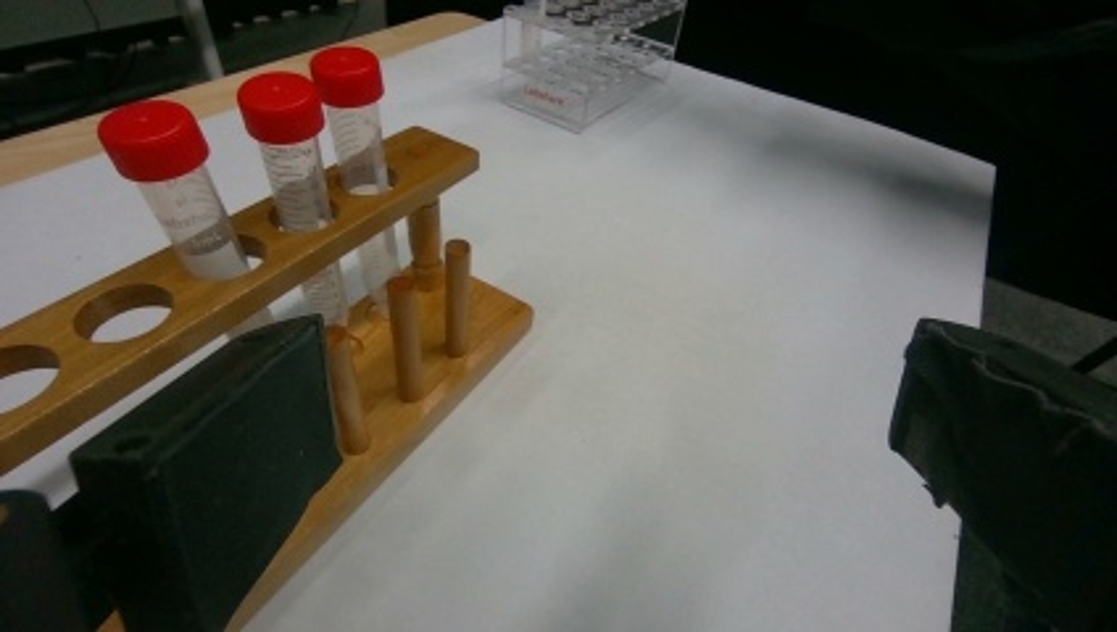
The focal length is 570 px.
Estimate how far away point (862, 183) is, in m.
0.434
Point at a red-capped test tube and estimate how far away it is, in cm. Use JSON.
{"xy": [277, 96], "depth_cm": 15.3}
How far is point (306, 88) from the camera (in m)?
0.157
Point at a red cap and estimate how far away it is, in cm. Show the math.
Location: (148, 132)
Endpoints: (134, 103), (172, 178)
Size in the image = √((172 - 134)² + (178 - 103)²) = 84 px
Real size ≈ 2.1 cm
Distance = focal length × real size / size in the image = 570 × 2.1 / 84 = 14.2 cm
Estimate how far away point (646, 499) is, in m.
0.224
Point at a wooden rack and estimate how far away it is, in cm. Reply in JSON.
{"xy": [106, 369], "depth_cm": 13.9}
